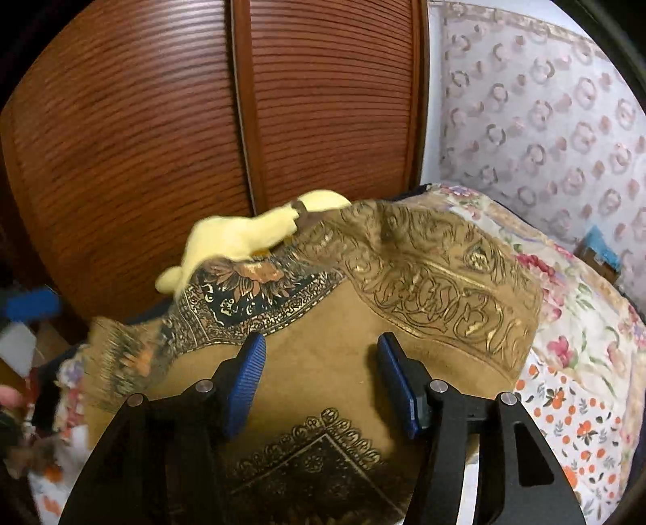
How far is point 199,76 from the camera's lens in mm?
272

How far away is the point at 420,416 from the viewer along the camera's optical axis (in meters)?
0.062

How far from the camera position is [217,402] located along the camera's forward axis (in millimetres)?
67

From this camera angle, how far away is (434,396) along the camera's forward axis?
0.212 ft

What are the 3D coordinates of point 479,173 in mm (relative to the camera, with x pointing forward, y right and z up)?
(911, 720, 468)

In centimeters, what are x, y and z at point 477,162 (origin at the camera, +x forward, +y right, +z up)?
(88.6, 70.3, 51.5)

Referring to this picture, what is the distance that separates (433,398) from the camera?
0.065 m

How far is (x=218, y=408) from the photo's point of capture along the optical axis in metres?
0.066

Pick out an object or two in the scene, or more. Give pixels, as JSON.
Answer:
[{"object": "floral quilt", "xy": [586, 323]}, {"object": "cloth", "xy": [444, 275]}]

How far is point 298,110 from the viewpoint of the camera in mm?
418

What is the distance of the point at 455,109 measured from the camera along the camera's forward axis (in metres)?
0.800
